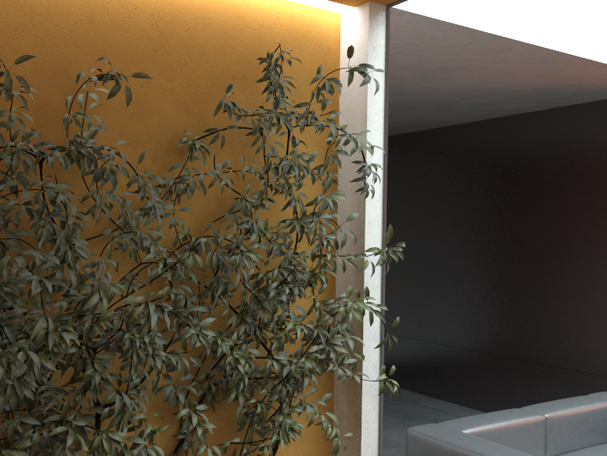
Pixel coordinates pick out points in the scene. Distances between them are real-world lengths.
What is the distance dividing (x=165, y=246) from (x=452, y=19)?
82.6 inches

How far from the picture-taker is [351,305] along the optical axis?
11.0ft

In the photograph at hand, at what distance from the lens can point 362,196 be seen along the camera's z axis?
3.66m

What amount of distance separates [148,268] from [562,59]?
3.24m

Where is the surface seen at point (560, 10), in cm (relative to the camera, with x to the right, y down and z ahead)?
(168, -142, 453)

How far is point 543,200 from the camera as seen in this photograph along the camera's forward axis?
21.4 ft

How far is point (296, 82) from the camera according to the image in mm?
3701

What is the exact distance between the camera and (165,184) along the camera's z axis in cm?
313

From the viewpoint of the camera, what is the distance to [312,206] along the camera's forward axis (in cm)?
376

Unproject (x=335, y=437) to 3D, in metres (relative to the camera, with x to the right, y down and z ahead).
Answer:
(0.16, 1.02, 3.38)

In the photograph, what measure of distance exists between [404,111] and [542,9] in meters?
2.41

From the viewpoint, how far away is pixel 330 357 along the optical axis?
332 cm

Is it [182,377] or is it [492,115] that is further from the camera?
[492,115]

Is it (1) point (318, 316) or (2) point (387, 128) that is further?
(2) point (387, 128)

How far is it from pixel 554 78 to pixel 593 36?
1.87 feet

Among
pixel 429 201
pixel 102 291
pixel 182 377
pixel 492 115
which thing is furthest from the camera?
pixel 429 201

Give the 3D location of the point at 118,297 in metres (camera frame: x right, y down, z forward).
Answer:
(-0.84, 0.31, 3.17)

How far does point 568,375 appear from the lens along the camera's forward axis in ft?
20.5

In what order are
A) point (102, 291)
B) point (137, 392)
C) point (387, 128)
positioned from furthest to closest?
point (387, 128), point (137, 392), point (102, 291)

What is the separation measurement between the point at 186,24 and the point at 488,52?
219 centimetres

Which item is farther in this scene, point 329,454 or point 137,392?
point 329,454

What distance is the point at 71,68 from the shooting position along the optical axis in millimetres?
3062

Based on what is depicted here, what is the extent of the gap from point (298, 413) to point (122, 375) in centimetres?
85
